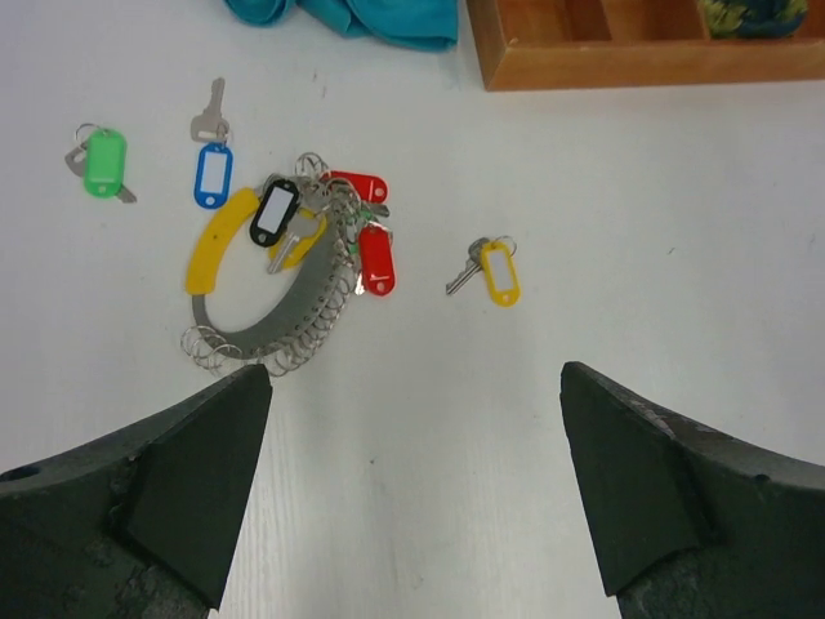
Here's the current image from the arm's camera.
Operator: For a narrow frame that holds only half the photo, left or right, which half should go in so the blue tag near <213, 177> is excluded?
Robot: right
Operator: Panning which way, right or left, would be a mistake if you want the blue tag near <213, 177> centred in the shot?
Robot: right
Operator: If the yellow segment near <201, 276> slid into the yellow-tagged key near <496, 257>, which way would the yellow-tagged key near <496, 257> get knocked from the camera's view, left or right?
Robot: right
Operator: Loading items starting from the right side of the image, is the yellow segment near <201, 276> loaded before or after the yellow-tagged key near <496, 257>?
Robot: after
